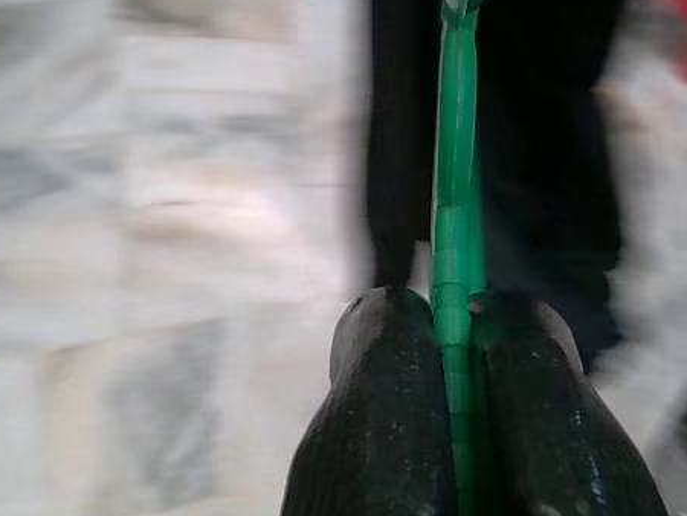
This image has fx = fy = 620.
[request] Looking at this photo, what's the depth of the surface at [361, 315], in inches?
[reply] 3.3 in
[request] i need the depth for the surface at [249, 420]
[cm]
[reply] 87.1 cm
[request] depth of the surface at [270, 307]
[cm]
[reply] 93.0 cm
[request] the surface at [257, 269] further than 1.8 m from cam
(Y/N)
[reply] N
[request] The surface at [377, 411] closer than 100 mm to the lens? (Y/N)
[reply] Y
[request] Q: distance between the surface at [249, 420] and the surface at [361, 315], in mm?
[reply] 828 mm
